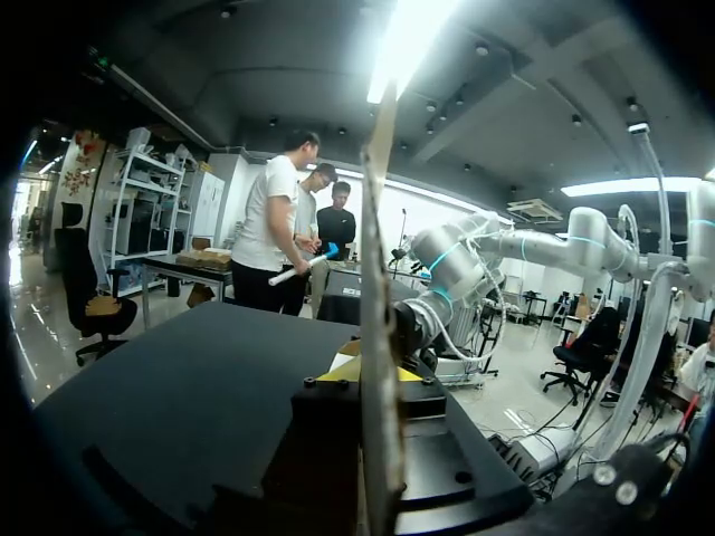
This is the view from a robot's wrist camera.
From the viewpoint, pixel (x=485, y=198) is farther than pixel (x=530, y=111) by approximately 2.78m.
The nearer to the camera, of pixel (x=320, y=121) and pixel (x=209, y=130), is pixel (x=209, y=130).
The distance from the camera to pixel (x=542, y=310) is 4.79m.
From the lens, pixel (x=509, y=325) is about 4.36m away.
The estimated depth of pixel (x=230, y=237) from the camera is 4.15m.
